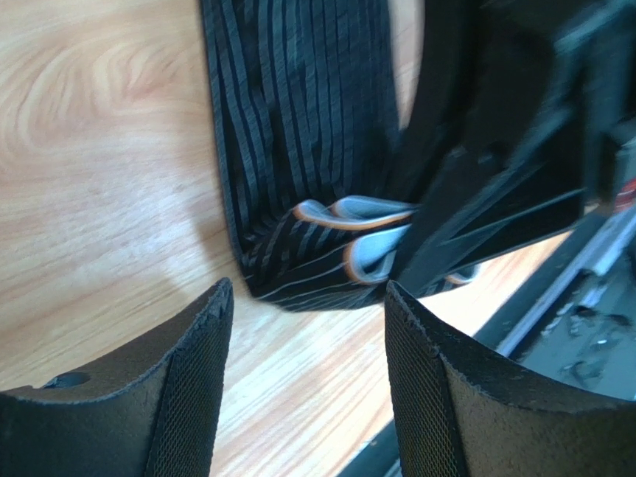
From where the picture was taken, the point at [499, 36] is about 4.3 in away.
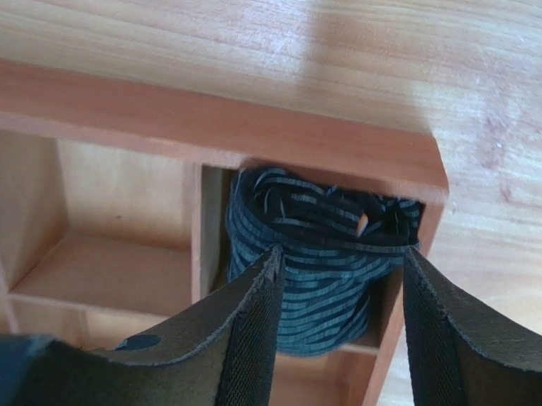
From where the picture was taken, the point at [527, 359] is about 2.3 in away.
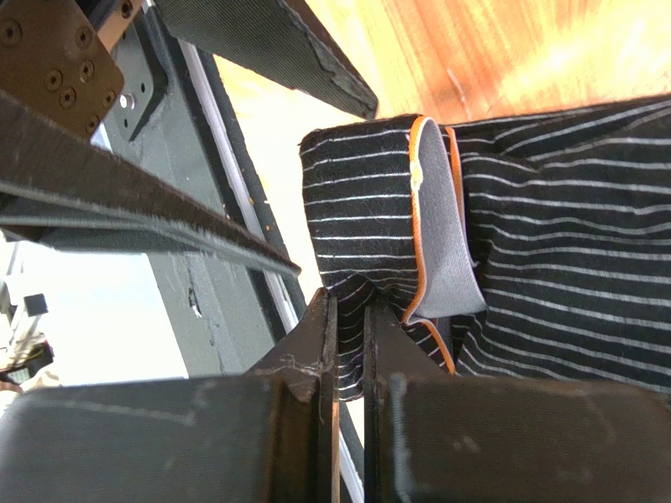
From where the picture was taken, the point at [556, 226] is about 4.8 in away.
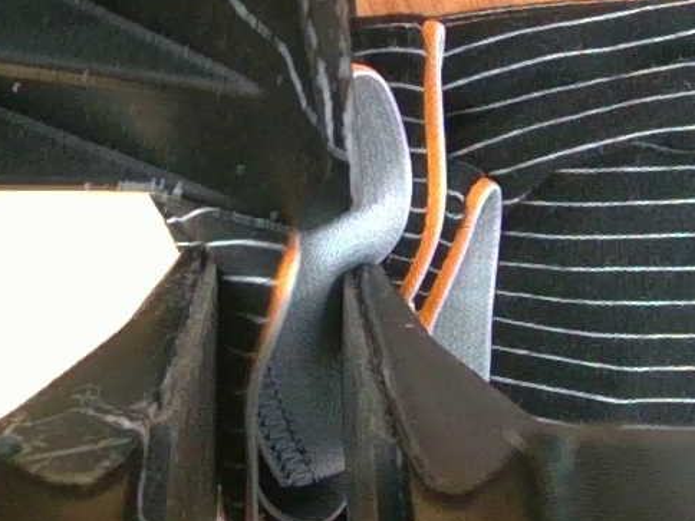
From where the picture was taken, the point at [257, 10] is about 3.5 in away.
